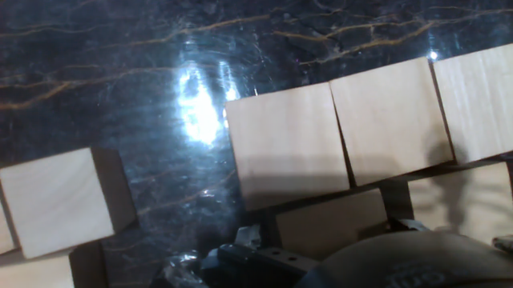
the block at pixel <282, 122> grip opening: 5.8 centimeters
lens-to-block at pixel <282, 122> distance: 19.4 centimeters
